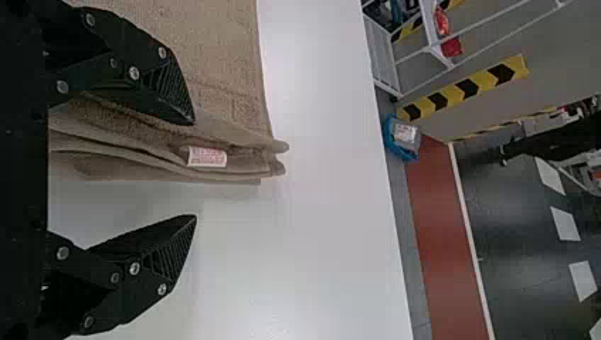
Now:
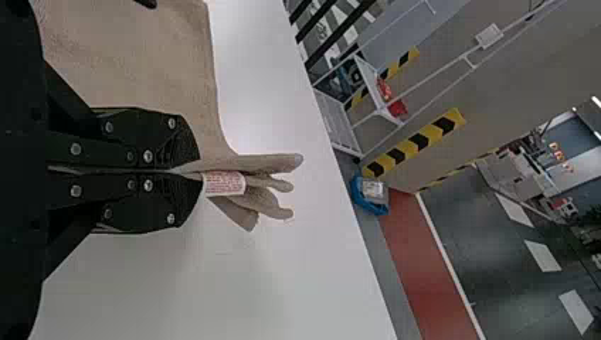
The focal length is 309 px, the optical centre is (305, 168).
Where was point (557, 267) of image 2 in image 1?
[577, 237]
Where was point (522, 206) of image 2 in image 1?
[559, 171]
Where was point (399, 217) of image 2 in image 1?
[426, 166]
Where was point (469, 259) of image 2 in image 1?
[488, 217]
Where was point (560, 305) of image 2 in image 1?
[568, 273]
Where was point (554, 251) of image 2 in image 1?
[579, 221]
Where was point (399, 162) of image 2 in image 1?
[439, 108]
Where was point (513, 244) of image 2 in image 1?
[538, 208]
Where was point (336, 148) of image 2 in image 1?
[375, 84]
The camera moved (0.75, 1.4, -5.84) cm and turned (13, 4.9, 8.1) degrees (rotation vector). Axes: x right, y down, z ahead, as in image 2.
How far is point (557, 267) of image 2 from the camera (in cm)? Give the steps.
In image 1: (577, 237)
Lens distortion: small
Corrected for the turn = (577, 237) rotated by (-13, -4.9, -8.1) degrees = (560, 269)
Parallax in x = 560 - 557 = 3 px, too small to triangulate
Depth ≈ 624.0 cm
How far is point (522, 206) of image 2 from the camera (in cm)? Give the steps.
In image 1: (559, 171)
Lens distortion: small
Corrected for the turn = (559, 171) rotated by (-13, -4.9, -8.1) degrees = (524, 207)
Parallax in x = 524 - 522 = 2 px, too small to triangulate
Depth ≈ 724.9 cm
